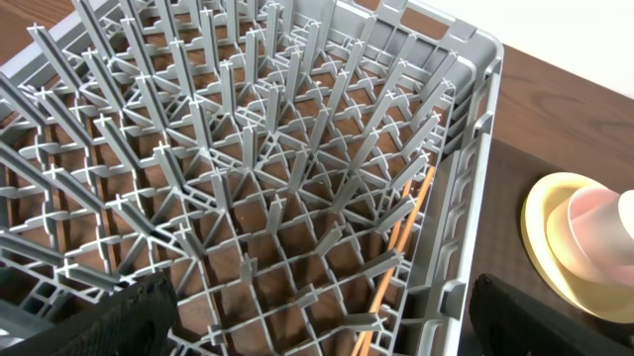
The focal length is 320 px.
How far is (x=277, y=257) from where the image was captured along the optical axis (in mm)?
325

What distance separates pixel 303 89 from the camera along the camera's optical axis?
419mm

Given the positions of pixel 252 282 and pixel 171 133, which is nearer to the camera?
pixel 252 282

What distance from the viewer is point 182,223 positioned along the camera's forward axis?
1.027 ft

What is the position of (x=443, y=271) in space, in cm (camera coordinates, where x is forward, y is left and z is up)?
(28.6, -11.0, -8.3)

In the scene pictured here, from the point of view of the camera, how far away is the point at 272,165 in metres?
0.36

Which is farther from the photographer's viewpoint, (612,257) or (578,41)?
(578,41)

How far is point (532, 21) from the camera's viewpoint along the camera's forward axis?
1.696 feet

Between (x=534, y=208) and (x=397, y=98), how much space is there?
0.726ft

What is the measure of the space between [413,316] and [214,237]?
210 millimetres

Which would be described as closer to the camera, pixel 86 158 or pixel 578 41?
pixel 86 158

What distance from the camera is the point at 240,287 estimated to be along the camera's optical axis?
30.7 cm

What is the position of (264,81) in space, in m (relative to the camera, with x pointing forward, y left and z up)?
(0.406, 0.071, 0.123)

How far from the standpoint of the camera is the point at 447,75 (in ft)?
1.51

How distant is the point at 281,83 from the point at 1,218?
0.31 m

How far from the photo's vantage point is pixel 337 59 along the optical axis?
1.508 ft

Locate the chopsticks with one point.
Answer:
[397,246]

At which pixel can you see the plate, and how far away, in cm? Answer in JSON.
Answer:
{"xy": [550, 246], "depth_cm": 38.1}

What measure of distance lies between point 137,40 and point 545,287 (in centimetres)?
52.6
